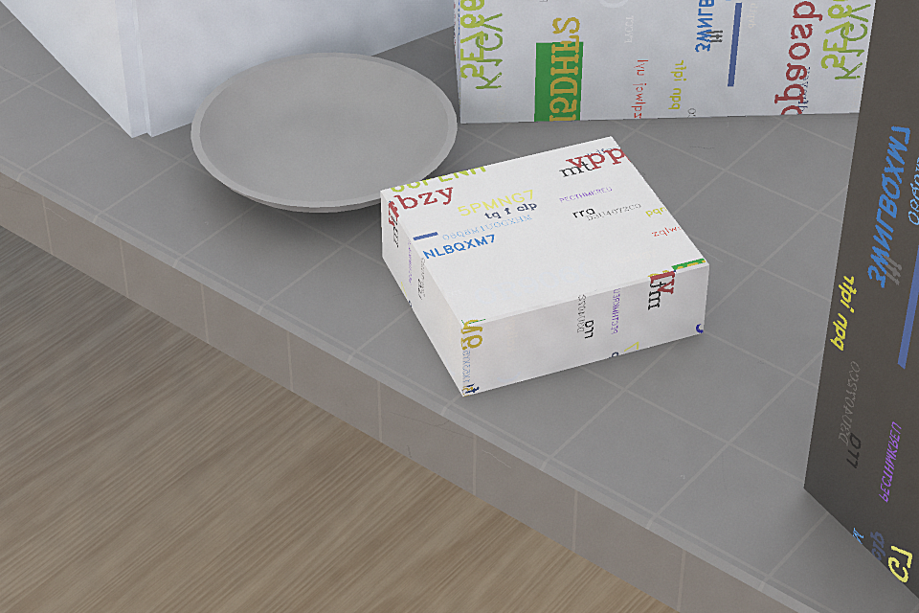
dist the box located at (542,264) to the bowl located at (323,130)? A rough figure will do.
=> About 13 centimetres
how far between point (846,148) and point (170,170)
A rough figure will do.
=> About 23 centimetres
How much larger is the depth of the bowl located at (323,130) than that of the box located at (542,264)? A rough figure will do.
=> About 10 centimetres
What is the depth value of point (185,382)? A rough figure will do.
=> About 155 centimetres
